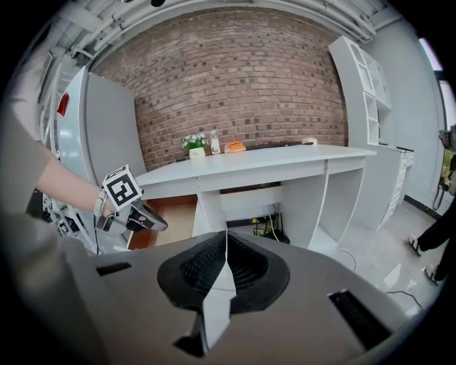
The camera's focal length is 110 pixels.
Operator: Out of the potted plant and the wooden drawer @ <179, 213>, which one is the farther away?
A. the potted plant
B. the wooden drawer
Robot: A. the potted plant
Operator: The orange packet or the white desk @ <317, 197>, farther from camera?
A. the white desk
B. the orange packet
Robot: B. the orange packet
